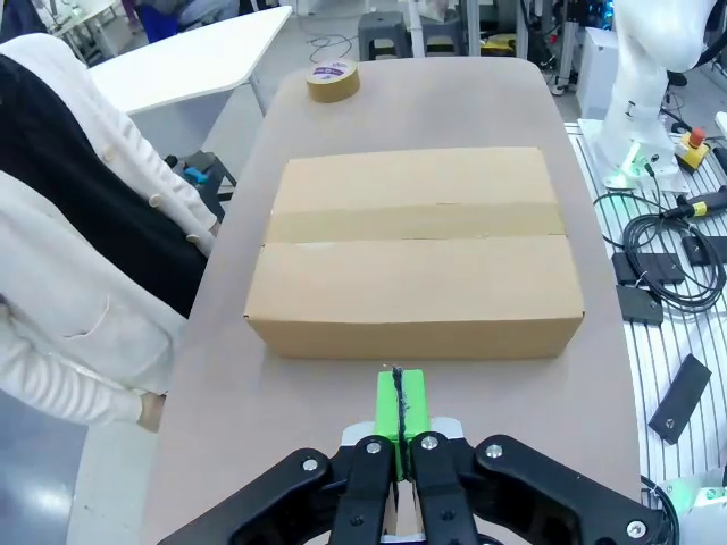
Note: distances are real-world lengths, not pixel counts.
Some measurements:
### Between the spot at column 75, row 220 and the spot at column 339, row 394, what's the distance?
392 mm.

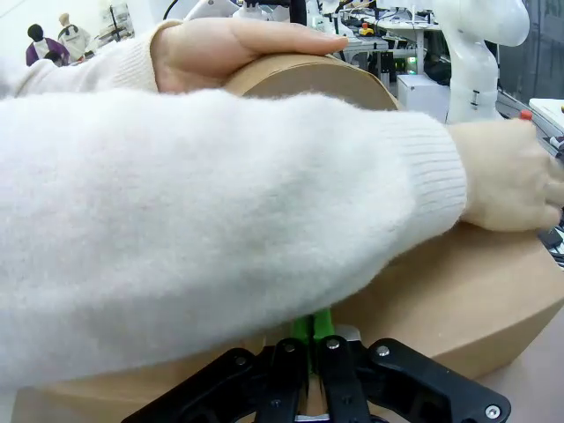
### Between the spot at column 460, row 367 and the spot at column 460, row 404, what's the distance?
127 mm.

